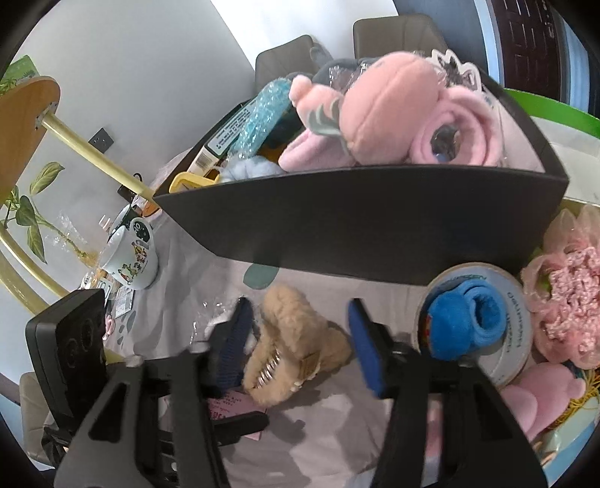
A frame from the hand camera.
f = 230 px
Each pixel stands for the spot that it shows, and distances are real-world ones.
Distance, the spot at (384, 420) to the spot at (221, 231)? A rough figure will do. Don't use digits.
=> Eight inches.
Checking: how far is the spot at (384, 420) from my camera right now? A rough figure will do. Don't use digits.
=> Five inches.
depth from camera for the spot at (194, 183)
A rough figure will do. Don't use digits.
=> Seven inches.
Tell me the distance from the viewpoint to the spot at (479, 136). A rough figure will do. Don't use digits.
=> Three inches.
